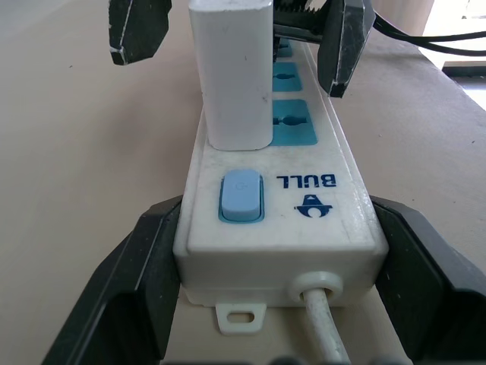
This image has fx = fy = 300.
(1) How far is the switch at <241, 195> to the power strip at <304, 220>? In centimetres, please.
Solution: 1.9 cm
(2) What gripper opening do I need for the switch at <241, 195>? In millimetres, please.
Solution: 11 mm
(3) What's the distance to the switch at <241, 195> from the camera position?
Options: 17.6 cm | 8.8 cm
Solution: 8.8 cm
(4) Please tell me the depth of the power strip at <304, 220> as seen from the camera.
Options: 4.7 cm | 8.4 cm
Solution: 8.4 cm
